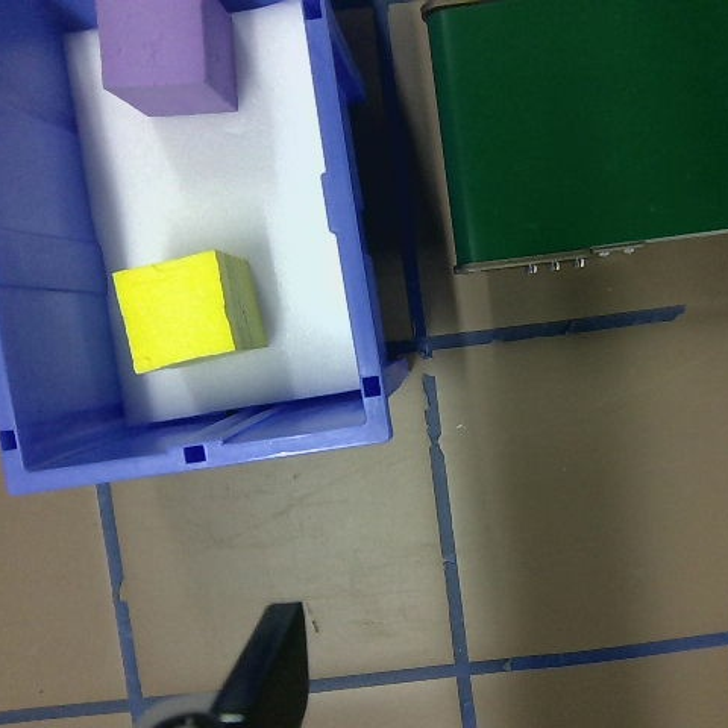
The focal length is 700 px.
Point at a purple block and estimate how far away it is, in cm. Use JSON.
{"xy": [160, 53], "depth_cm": 39.8}
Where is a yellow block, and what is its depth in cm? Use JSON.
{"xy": [182, 310], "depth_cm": 40.0}
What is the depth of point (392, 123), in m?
0.482
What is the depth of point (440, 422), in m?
0.498
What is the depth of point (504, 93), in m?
0.409
